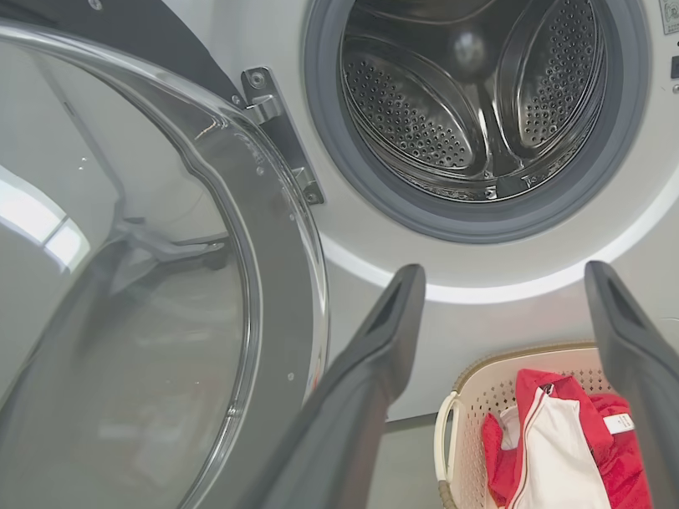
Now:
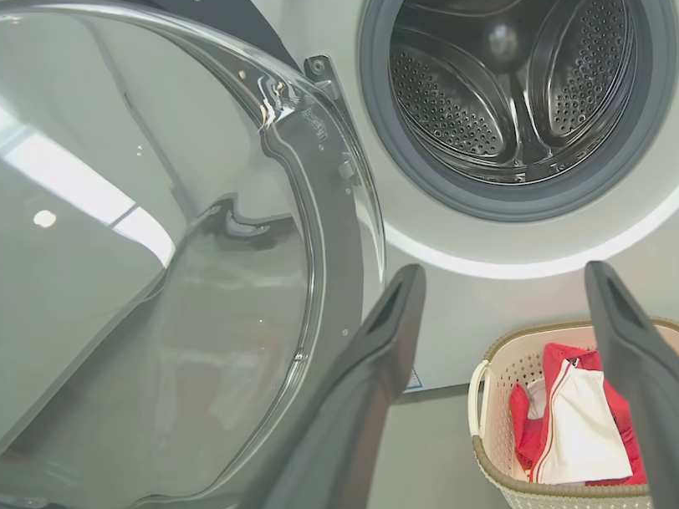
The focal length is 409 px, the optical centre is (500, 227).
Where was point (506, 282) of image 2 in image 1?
[475, 306]
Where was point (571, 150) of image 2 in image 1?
[543, 161]
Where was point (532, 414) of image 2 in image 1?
[506, 444]
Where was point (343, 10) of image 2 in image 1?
[285, 17]
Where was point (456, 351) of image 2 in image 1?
[422, 387]
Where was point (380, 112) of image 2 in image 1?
[332, 128]
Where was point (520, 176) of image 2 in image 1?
[491, 189]
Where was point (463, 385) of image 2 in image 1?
[431, 417]
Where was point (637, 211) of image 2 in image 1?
[611, 230]
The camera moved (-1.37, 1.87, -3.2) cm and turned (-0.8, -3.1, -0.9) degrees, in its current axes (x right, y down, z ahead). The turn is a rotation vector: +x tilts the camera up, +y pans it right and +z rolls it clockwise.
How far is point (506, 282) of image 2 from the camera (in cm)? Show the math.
Match in image 1: (475, 306)
Lens distortion: small
With the camera's turn undone = (475, 306) rotated by (0.8, 3.1, 0.9) degrees = (496, 300)
Shift in y = 300 - 282 = 18 px
Pixels from centre = 300 - 227 = 73 px
Depth = (focal length * move down - pixels from centre * move ahead) / shift = (409 * 1.87 - 73 * (-3.2)) / 18 = (764.83 - (-233.6)) / 18 = 998.43 / 18 = 55.5 cm
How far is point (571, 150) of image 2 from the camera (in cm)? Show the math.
Match in image 1: (543, 161)
Lens distortion: small
With the camera's turn undone = (543, 161) rotated by (0.8, 3.1, 0.9) degrees = (567, 155)
Shift in y = 155 - 150 = 5 px, too small to triangulate
Depth by eye ≈ 50.7 cm
